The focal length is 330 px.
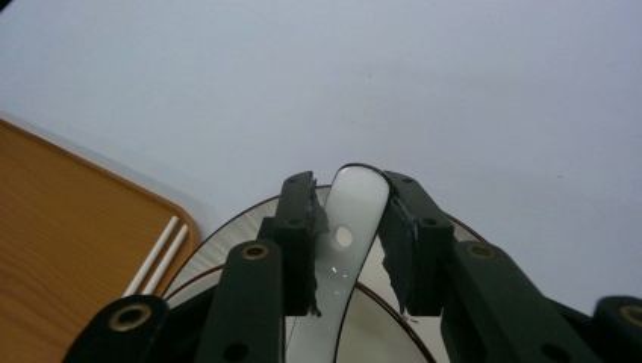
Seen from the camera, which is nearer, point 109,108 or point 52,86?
point 109,108

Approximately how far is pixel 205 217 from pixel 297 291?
0.518ft

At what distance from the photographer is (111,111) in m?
0.297

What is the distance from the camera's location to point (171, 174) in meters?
0.241

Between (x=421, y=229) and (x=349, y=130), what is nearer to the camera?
(x=421, y=229)

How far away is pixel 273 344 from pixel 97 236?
237mm

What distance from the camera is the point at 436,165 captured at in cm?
18.5

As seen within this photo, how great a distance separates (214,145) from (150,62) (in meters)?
0.141

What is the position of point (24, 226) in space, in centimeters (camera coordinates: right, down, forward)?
(-23.2, 3.6, 25.7)

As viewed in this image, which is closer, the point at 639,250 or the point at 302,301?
the point at 302,301

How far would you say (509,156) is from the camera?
17.6cm

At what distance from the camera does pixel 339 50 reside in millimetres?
248

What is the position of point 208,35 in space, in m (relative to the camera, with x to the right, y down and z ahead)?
(-0.105, -0.136, 0.306)

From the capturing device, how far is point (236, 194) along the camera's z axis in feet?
0.710

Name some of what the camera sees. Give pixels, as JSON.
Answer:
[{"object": "white ceramic soup spoon", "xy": [349, 227]}]

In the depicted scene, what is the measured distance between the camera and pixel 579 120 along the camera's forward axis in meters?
0.174

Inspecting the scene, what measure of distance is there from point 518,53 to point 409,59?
0.215ft

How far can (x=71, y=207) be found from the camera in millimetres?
251
